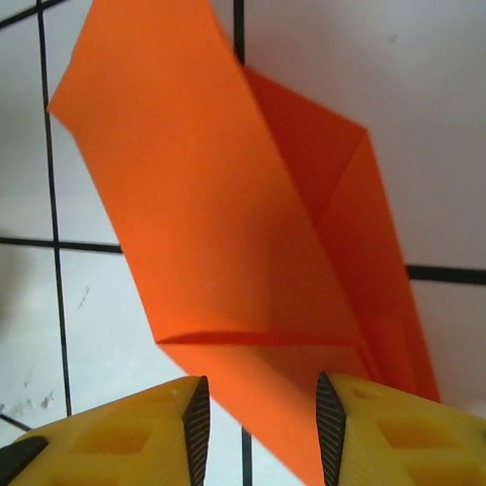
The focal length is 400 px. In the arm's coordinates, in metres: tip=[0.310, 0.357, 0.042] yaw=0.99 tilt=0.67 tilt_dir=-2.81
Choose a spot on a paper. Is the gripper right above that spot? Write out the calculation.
Paper: at (216, 203)
Where the gripper would land: (302, 367)
Offset right in the picture ~ -0.027 m
Offset up in the picture ~ 0.046 m
Picture right, in the arm's axes = (cos(yaw), sin(yaw)) = (cos(0.99), sin(0.99)) = (0.549, 0.836)
Picture up, in the arm's axes = (-sin(yaw), cos(yaw)) = (-0.836, 0.549)
Move = offset right * picture right + offset up * picture up = -0.027 * (0.549, 0.836) + 0.046 * (-0.836, 0.549) = (-0.053, 0.003) m
New position = tip + move = (0.310, 0.357) + (-0.053, 0.003) = (0.257, 0.360) m
Distance to move = sqrt((-0.053)**2 + 0.003**2) = 0.053 m
Lined up (within 0.02 m)? 0.053 >= 0.02, so no
